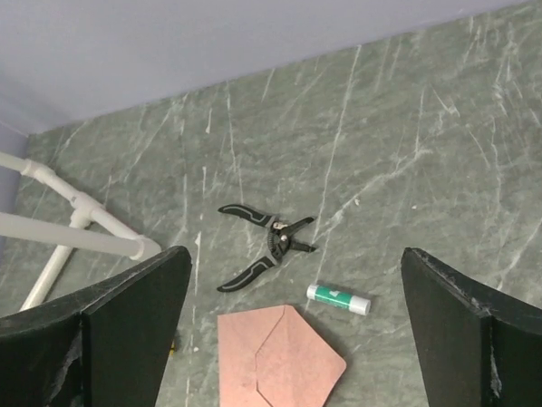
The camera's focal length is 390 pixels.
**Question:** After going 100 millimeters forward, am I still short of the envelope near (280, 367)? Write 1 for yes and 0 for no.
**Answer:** 0

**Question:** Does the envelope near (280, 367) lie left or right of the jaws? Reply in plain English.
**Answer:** The envelope near (280, 367) is positioned to the gripper's left.

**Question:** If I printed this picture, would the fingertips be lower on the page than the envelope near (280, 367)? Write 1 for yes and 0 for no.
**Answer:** 0.

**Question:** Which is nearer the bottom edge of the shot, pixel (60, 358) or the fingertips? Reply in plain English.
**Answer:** Pixel (60, 358) is closer to the bottom edge than the fingertips.

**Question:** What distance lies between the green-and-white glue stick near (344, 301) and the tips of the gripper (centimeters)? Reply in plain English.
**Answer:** The straight-line distance between the gripper tips and the green-and-white glue stick near (344, 301) is 35.7 centimeters.

